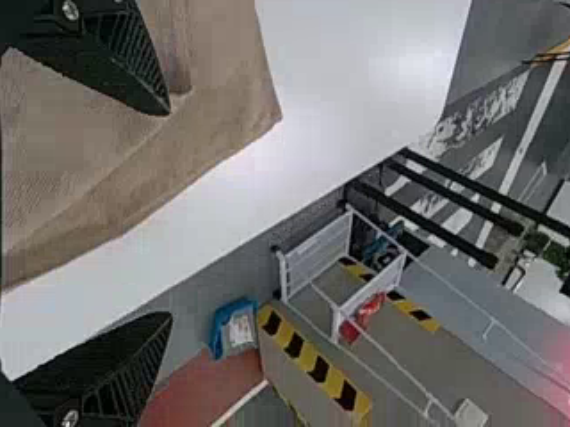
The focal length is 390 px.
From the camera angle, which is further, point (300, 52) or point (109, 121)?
point (300, 52)

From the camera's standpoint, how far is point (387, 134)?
1.977 ft

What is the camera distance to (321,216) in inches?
87.14

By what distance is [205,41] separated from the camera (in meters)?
0.33

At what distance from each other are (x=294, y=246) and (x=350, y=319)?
0.58m

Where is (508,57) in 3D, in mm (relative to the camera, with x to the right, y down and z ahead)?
(1787, -1250, 2905)

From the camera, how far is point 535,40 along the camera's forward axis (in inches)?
122.56

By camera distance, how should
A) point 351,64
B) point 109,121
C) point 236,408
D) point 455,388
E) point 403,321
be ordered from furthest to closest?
point 236,408 > point 403,321 > point 455,388 > point 351,64 > point 109,121

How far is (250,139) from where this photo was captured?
40.9cm

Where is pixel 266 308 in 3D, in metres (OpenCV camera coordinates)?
(-0.102, 0.547, 2.243)

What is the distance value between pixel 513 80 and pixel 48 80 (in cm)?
384.8

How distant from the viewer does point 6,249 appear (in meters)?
0.30

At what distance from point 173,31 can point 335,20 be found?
7.58 inches

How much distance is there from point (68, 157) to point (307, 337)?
6.339ft

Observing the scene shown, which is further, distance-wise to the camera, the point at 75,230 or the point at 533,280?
the point at 533,280

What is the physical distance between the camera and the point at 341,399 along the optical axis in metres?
1.86

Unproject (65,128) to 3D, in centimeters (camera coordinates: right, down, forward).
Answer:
(-15.8, -6.1, 29.6)

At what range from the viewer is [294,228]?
209.5cm

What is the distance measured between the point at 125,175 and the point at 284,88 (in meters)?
0.18

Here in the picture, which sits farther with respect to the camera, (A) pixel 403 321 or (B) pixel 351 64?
(A) pixel 403 321

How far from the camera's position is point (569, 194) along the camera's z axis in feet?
22.60

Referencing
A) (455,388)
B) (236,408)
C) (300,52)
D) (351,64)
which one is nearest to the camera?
(300,52)

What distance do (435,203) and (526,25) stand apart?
5.254 ft
